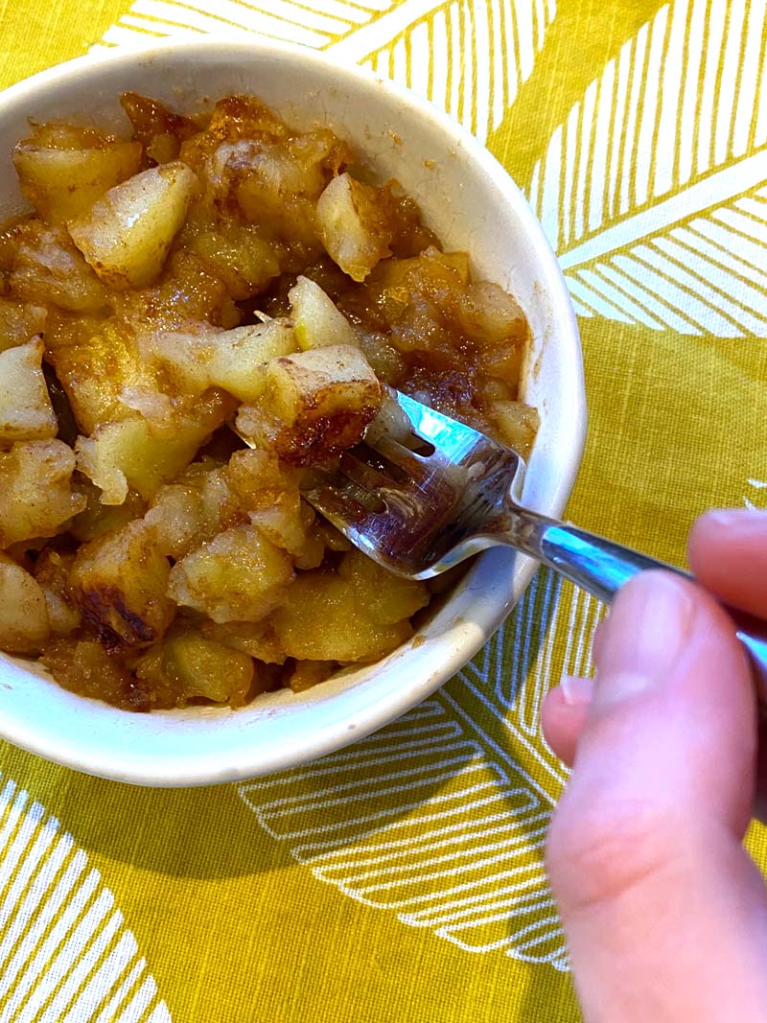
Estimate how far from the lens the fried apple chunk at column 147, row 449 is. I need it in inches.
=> The camera is 7.9 inches from the fried apple chunk at column 147, row 449.
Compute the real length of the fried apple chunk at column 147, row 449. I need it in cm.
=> 2.5 centimetres or so.
